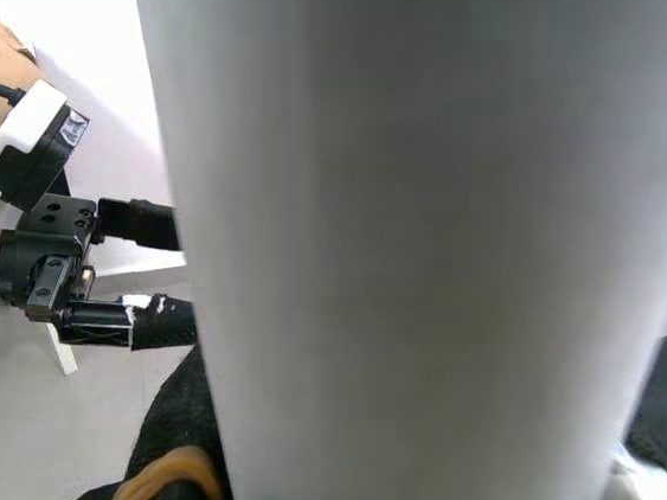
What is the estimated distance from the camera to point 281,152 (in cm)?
4.8

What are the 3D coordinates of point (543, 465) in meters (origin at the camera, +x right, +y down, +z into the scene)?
(0.027, 0.028, 0.063)

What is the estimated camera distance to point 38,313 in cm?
19.4

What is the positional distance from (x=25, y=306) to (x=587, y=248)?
0.21 meters

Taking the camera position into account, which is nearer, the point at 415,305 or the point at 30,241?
the point at 415,305

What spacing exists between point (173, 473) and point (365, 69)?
5.4 cm

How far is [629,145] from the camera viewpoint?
4.7cm

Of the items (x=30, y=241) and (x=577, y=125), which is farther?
(x=30, y=241)

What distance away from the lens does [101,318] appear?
20.6cm

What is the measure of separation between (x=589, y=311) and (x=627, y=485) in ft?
0.10

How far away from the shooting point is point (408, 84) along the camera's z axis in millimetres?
44

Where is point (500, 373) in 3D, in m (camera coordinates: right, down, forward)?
(0.019, 0.014, 0.055)

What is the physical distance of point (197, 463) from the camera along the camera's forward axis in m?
0.06

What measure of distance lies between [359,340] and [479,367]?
1.4 cm

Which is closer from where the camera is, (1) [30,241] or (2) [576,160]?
(2) [576,160]

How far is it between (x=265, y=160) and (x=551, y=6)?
3.0 cm

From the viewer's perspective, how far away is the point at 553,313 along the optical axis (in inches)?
2.05

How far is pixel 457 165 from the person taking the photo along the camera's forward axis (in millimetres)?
46

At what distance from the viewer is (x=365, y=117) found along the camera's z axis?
0.149ft

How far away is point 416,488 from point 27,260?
0.20 m

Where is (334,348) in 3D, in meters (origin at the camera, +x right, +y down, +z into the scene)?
(0.000, 0.011, 0.055)
